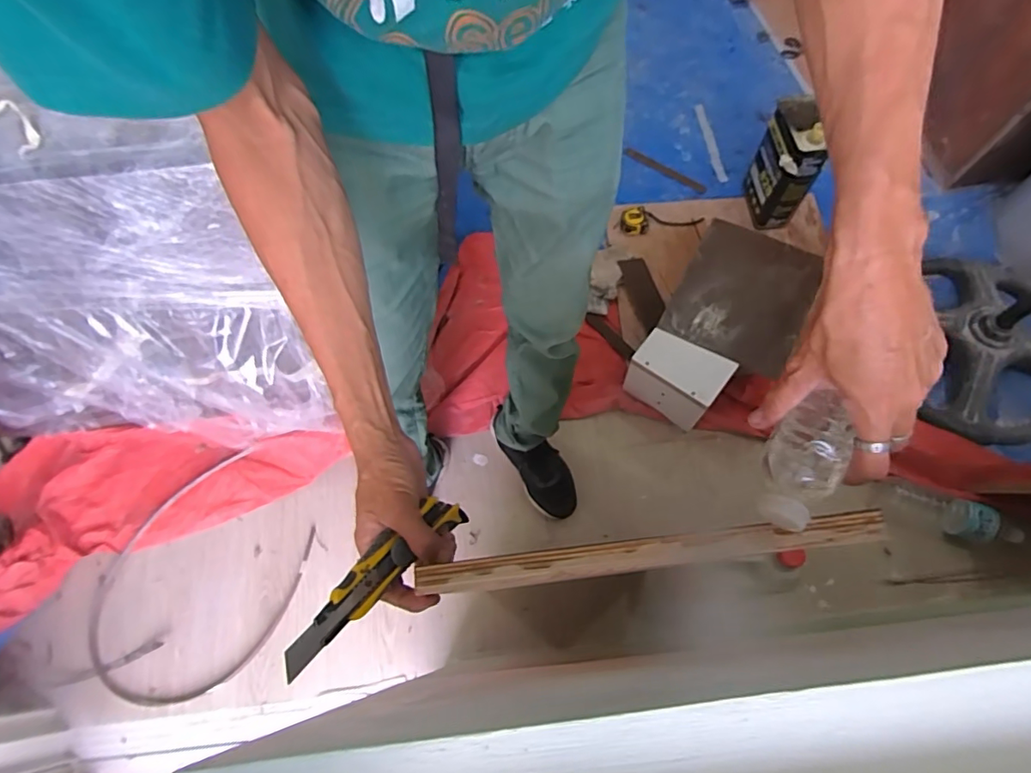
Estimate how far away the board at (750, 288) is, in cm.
108.1
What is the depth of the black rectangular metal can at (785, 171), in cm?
127.4
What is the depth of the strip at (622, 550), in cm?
37.4
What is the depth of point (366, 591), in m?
0.386
